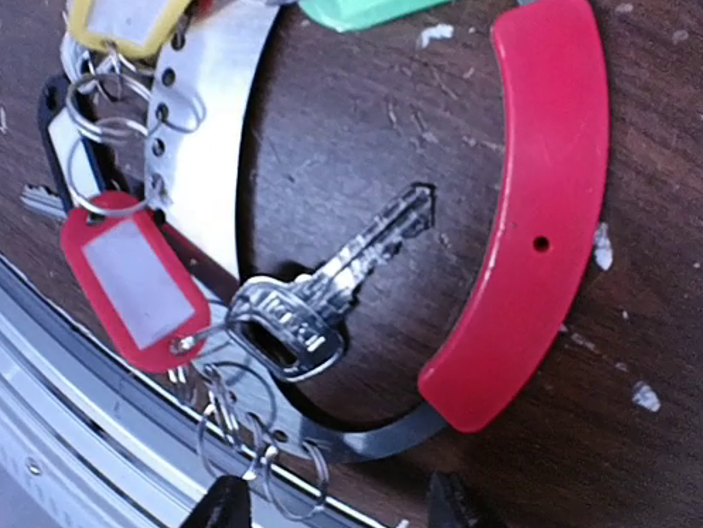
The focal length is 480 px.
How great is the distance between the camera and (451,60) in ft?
0.247

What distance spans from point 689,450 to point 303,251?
0.093m

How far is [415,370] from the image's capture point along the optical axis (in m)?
0.096

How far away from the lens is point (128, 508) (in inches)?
6.50

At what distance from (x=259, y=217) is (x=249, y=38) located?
0.037 m

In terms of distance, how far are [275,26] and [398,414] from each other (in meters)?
0.084

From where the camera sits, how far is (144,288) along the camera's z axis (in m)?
0.099

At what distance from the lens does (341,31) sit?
0.080m

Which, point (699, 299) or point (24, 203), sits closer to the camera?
point (699, 299)

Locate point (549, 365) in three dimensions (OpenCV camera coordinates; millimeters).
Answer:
(38, 20, 85)

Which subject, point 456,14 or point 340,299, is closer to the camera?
point 456,14

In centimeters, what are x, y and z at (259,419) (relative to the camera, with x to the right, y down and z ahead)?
(-2.3, 4.0, 11.6)

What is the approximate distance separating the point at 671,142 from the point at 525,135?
0.085ft

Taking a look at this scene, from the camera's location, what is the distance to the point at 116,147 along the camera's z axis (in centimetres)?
10.9

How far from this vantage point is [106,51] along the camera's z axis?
9.1 centimetres

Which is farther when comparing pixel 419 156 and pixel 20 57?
pixel 20 57

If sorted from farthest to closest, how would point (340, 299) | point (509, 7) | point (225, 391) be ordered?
point (225, 391)
point (340, 299)
point (509, 7)

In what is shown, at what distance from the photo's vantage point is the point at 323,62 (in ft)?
0.274

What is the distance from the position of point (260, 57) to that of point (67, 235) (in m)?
0.061

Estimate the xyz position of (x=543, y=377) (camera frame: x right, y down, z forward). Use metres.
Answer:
(0.037, 0.022, 0.086)

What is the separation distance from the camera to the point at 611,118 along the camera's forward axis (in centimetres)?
6.9

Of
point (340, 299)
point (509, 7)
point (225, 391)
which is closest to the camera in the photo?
point (509, 7)

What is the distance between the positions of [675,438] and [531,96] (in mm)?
74
